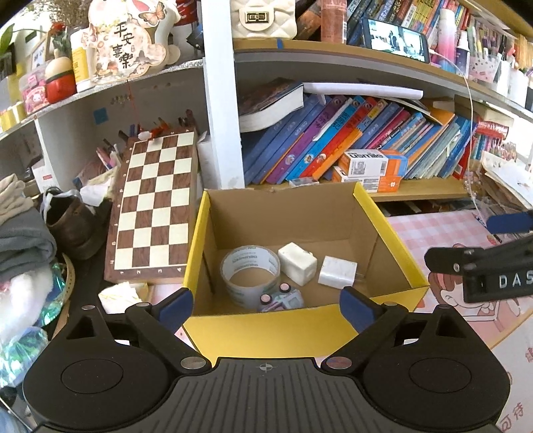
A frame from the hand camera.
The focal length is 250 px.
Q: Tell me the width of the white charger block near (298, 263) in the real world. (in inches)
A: 2.5 in.
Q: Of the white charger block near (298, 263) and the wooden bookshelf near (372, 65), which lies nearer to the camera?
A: The white charger block.
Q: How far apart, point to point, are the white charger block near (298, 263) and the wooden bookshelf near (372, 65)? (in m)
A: 0.439 m.
